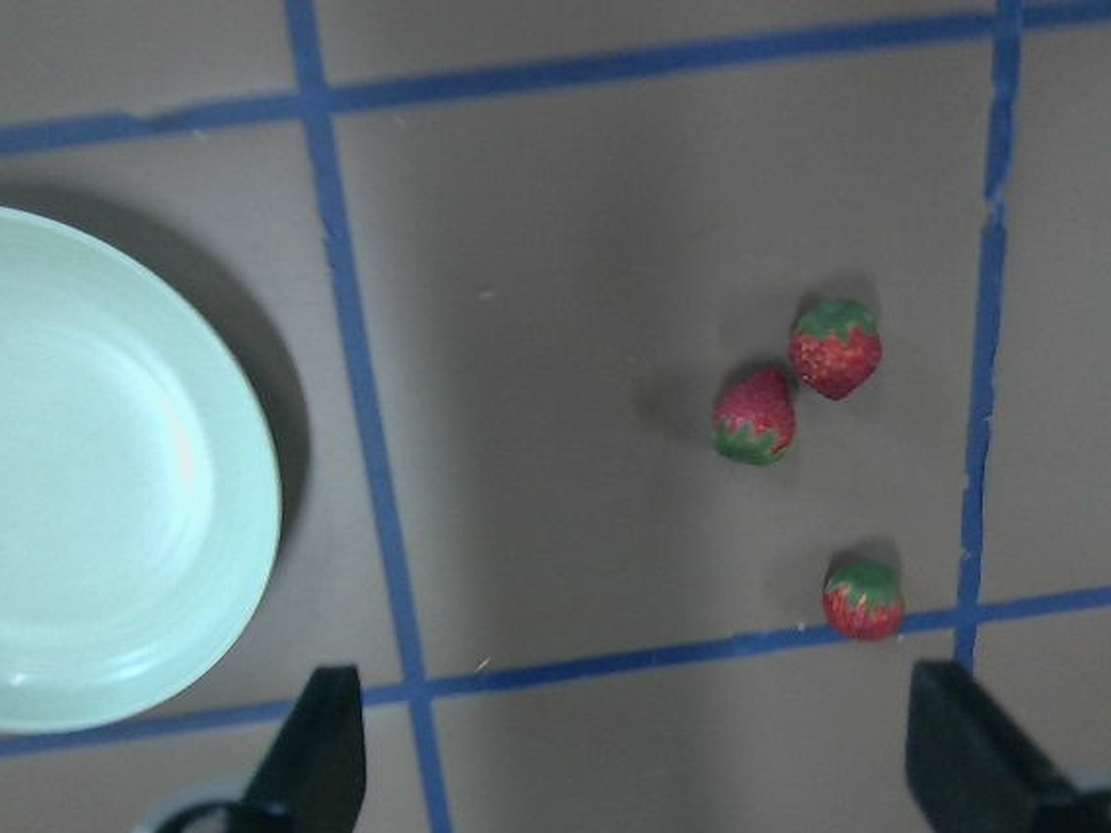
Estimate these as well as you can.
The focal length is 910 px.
The width across the strawberry at (835, 345) works out to 1.3 inches.
